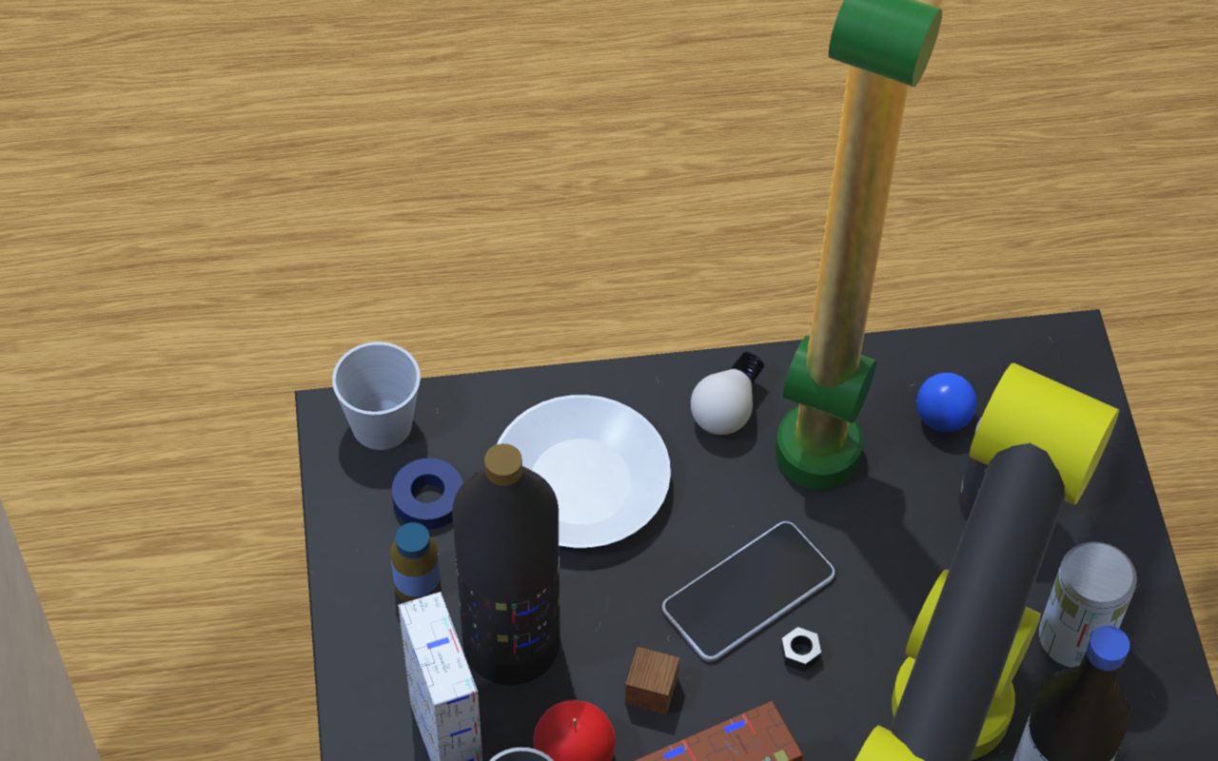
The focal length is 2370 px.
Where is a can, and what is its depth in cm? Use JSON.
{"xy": [1086, 599], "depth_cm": 204.0}
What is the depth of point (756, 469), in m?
2.252
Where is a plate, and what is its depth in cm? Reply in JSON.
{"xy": [594, 465], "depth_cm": 224.7}
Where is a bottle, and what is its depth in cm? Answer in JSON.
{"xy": [415, 563], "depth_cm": 211.1}
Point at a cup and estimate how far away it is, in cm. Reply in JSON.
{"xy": [378, 393], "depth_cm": 227.8}
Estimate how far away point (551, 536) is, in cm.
194.5
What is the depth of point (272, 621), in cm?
302.9
